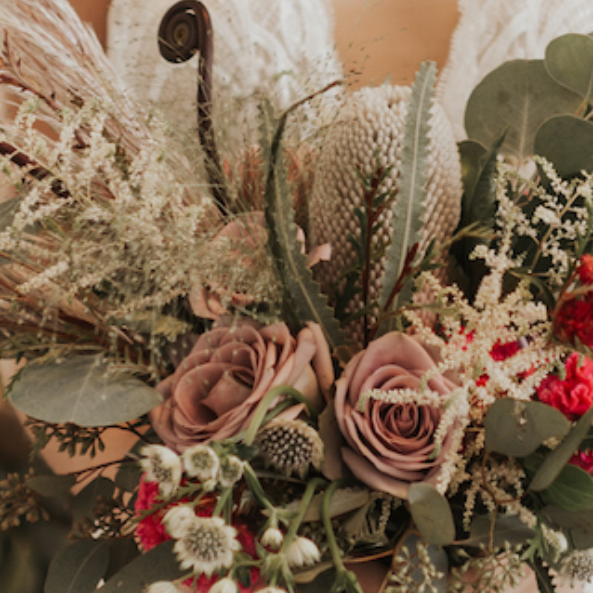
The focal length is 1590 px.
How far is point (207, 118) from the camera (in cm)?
80.3
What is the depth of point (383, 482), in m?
0.694
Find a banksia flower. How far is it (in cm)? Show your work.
Location: (372, 177)
Edges: (329, 294), (409, 90)
Span in the image = √((409 - 329)² + (294 - 90)²) = 219 px
Actual span ≈ 10.4 cm
Depth = focal length · actual span / span in the image = 1590 · 10.4 / 219 = 75.5 cm
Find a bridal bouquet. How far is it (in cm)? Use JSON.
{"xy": [378, 316], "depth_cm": 73.7}
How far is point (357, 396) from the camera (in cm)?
70.0
